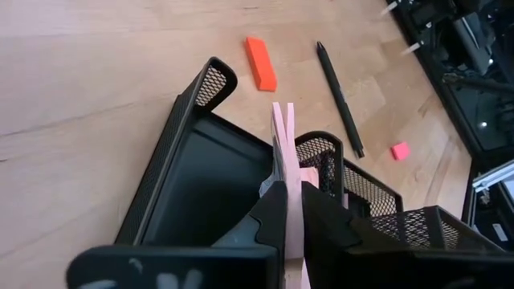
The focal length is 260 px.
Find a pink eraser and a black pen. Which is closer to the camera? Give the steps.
Pink eraser: at (400, 151), depth ≈ 35.1 cm
Black pen: at (329, 71), depth ≈ 30.1 cm
Depths: 30.1 < 35.1
Closer: black pen
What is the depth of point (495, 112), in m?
0.614
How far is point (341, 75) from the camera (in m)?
0.330
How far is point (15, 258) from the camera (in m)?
0.101
